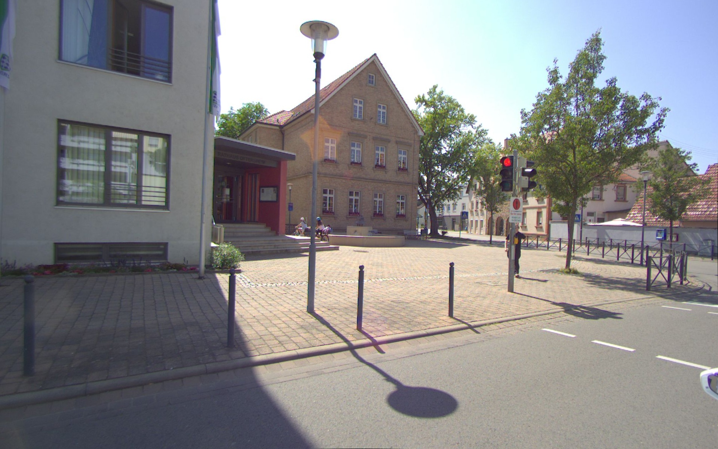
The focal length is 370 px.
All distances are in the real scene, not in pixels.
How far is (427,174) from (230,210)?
33.0 meters

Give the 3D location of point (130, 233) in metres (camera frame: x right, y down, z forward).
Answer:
(-5.92, 0.15, 9.43)

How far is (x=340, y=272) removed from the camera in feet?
33.1

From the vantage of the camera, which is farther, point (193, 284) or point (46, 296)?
point (193, 284)

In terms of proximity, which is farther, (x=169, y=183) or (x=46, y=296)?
(x=169, y=183)

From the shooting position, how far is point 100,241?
921cm

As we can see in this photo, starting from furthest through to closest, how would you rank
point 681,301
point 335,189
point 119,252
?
point 335,189 → point 119,252 → point 681,301

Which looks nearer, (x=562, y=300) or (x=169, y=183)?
(x=562, y=300)

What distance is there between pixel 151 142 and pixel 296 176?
21.9m

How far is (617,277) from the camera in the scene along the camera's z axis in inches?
469

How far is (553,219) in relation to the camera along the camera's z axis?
4169cm

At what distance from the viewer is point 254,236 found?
14.4 m

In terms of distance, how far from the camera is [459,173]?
1608 inches

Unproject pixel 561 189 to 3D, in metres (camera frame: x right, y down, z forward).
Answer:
(7.06, -1.28, 13.00)

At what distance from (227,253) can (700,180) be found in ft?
116

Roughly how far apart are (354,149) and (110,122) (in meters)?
24.0

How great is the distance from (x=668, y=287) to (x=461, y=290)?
651 cm

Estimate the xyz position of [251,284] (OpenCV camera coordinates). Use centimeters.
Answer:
(-234, 118, 781)

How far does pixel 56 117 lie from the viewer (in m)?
8.67

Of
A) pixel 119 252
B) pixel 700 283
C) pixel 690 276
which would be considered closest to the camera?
pixel 119 252

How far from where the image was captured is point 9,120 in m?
8.13

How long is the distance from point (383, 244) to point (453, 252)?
4288mm

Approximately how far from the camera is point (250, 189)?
61.6 feet
